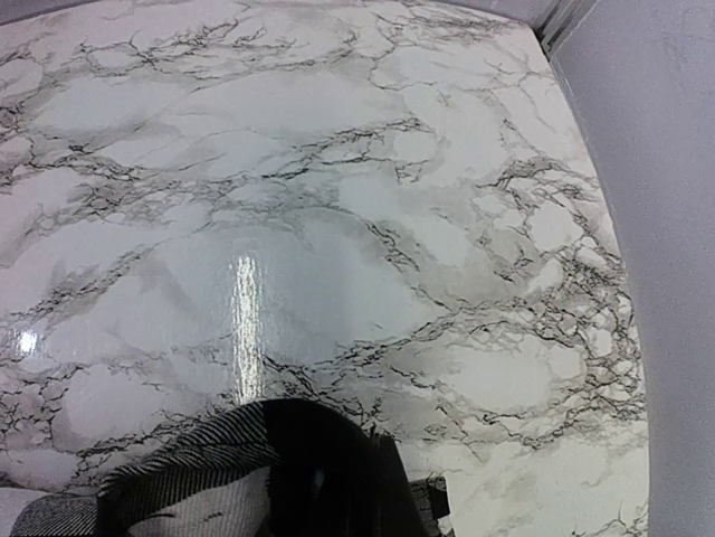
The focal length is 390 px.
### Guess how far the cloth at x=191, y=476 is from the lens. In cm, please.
17.5 cm

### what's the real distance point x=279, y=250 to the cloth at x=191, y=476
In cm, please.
13.9 cm

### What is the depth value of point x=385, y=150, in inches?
10.2 in

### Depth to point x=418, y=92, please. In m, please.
0.283 m

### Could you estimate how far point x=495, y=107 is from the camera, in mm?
295 mm

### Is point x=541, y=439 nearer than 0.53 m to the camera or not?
yes

